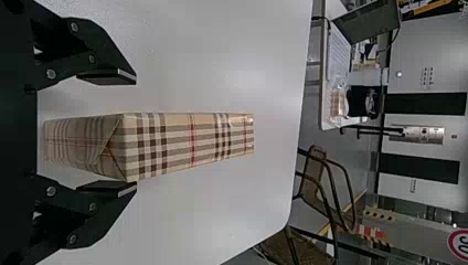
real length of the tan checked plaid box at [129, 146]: 138 mm
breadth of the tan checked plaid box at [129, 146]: 30 mm
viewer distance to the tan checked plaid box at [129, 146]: 104 mm
